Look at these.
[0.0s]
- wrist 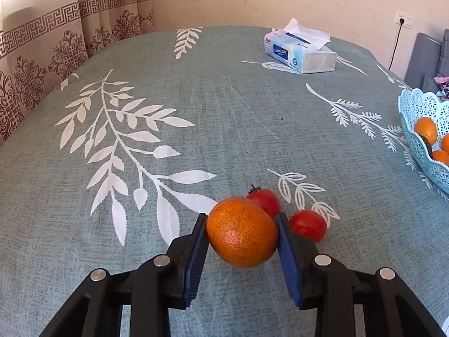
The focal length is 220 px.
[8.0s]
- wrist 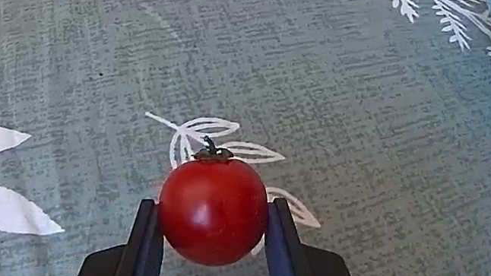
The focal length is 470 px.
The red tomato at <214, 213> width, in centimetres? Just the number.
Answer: 2.9
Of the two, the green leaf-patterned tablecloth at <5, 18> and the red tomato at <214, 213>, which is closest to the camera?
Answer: red tomato
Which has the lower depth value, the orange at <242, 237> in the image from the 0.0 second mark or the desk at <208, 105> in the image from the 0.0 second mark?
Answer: orange
